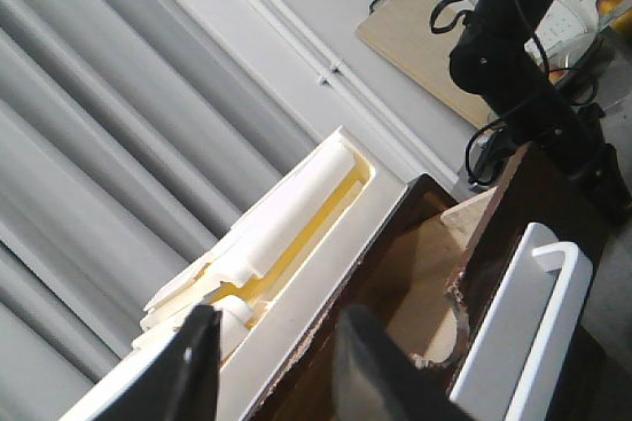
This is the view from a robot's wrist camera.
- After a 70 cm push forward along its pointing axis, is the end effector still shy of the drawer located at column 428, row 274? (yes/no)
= no
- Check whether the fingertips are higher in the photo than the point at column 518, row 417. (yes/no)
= yes
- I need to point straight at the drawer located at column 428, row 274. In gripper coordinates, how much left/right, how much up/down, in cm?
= right 12.9 / down 16.2
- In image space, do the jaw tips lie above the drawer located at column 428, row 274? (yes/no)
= no
